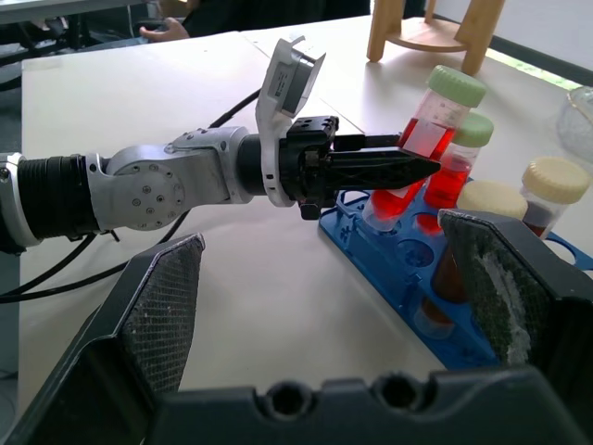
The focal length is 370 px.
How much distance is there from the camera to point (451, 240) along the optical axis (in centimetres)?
9.7

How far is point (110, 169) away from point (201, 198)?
0.06m

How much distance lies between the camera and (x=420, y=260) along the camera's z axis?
0.26 metres

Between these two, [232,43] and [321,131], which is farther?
[232,43]

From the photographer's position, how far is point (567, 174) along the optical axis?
0.21 m

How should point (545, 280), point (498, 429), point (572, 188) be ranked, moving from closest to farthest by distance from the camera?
point (498, 429) → point (545, 280) → point (572, 188)

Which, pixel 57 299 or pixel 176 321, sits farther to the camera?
pixel 57 299

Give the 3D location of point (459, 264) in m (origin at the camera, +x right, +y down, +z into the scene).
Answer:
(0.043, 0.011, 0.093)

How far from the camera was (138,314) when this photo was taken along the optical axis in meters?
0.07

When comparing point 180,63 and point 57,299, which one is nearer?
point 57,299

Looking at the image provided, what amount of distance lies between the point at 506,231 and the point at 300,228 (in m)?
0.27

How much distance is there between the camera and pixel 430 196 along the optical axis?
28.4 cm

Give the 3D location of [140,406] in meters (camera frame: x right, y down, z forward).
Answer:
(-0.027, 0.033, 0.065)

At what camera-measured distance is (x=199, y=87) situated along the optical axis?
53.7 centimetres

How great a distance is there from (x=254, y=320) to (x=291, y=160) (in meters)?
0.12

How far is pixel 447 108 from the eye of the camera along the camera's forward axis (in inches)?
8.77

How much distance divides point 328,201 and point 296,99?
7.5cm

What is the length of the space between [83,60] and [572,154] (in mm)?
714

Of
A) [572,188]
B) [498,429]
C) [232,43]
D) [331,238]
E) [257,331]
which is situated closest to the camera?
[498,429]

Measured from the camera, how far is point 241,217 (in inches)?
13.40

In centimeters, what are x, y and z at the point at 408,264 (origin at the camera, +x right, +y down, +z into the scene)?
(8.0, 3.0, 25.2)

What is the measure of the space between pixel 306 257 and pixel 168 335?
240 mm

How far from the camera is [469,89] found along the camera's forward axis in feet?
0.70
